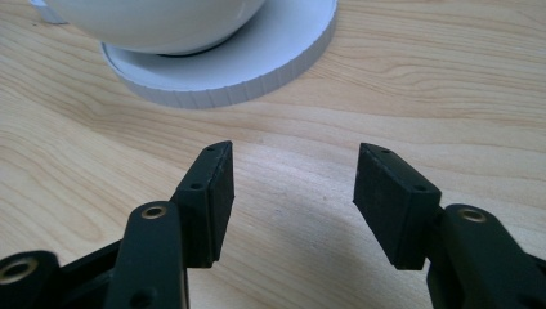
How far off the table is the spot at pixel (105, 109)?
0.0 cm

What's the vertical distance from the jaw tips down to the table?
2.6 cm

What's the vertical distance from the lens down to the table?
12.7 cm

